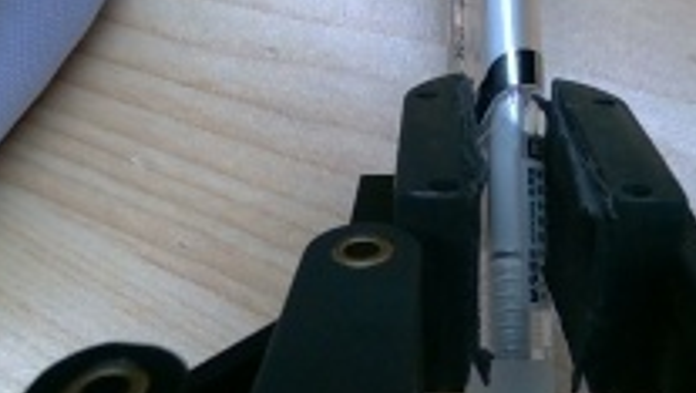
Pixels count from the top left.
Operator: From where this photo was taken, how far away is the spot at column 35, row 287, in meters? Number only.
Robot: 0.131
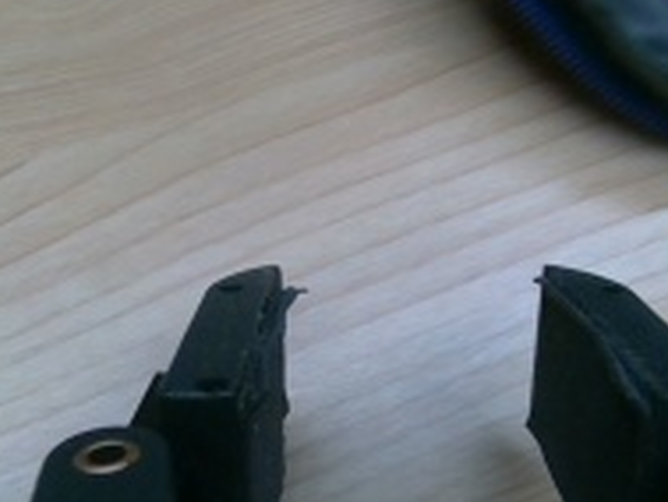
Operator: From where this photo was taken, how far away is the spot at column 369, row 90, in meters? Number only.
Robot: 0.156
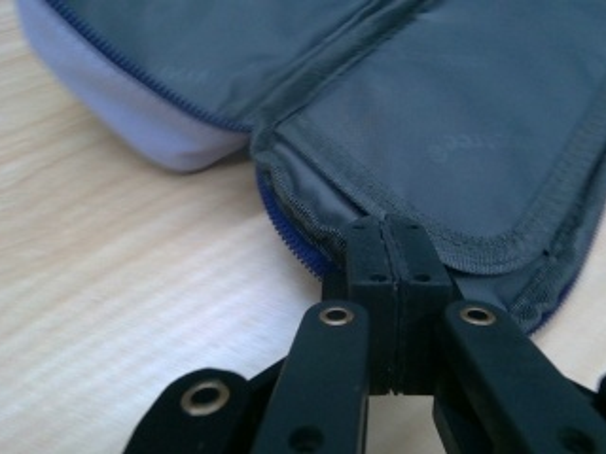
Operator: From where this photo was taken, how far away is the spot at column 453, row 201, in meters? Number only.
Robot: 0.132
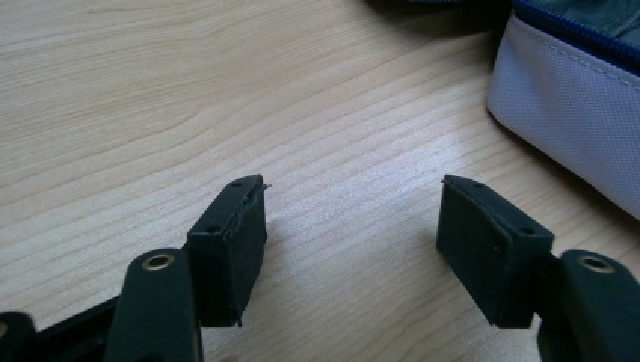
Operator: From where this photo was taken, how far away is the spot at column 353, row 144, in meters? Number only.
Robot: 0.129
